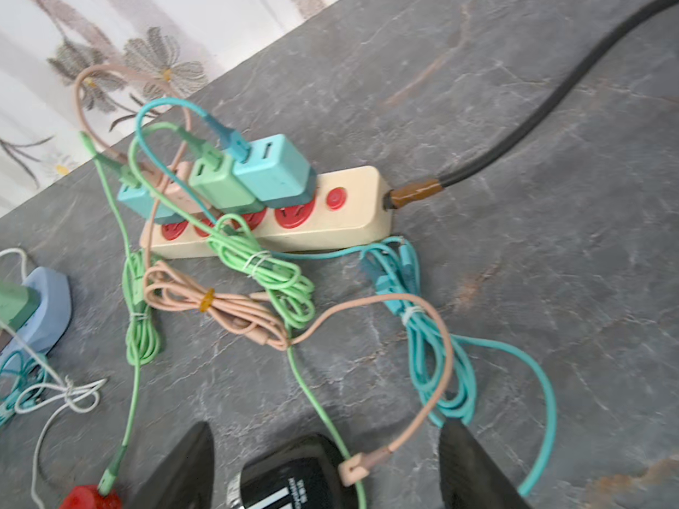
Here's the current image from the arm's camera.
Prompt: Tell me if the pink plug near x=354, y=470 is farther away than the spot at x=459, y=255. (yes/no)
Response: no

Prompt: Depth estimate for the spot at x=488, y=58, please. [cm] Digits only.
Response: 27.9

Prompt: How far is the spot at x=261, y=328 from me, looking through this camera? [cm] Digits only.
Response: 26.3

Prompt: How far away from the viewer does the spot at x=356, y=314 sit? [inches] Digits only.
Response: 9.9

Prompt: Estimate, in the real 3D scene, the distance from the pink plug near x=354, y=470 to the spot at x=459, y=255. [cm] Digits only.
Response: 12.9

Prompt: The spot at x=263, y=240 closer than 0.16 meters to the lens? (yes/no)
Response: no

